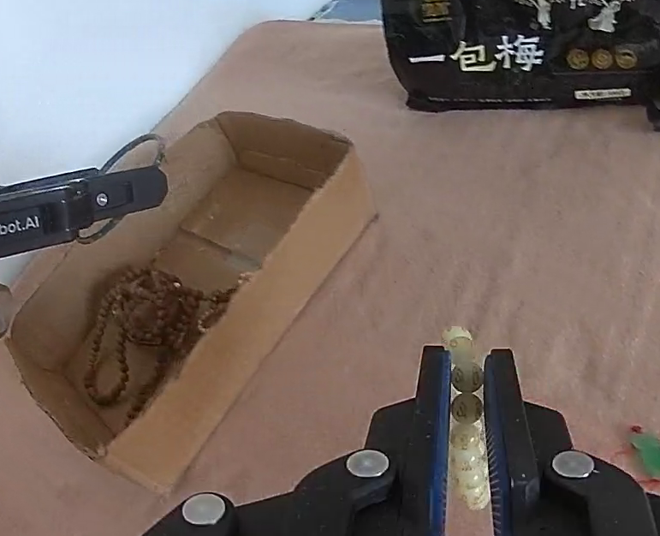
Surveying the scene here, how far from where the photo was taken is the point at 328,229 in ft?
1.110

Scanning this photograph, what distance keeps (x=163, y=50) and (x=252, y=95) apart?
13.7cm

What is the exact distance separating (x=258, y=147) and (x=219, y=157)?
43 millimetres

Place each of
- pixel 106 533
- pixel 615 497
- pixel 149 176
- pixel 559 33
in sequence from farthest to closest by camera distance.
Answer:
pixel 559 33 > pixel 106 533 > pixel 149 176 > pixel 615 497

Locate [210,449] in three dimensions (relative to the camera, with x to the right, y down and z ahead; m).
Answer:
(-0.077, 0.109, 0.305)

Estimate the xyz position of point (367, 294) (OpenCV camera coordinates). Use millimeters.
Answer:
(24, 17, 340)

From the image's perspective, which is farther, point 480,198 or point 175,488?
point 480,198

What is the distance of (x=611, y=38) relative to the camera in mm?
336

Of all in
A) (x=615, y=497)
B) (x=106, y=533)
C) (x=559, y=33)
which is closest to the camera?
(x=615, y=497)

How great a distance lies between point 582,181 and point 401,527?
13.16 inches

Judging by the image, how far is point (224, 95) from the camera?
1.935ft

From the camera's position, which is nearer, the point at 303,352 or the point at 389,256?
the point at 303,352

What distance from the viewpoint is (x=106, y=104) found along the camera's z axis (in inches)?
21.53

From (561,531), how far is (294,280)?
273mm

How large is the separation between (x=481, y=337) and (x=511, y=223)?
0.091 m

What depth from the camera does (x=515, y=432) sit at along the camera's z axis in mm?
80

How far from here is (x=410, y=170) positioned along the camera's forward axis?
405 mm

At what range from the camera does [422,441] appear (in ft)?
0.272

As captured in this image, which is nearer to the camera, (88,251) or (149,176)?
(149,176)

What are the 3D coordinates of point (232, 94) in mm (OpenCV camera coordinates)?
(-120, -196, 585)

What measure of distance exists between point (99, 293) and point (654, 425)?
39.4cm

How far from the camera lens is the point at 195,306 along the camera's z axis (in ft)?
1.195

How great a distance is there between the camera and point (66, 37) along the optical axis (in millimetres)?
479
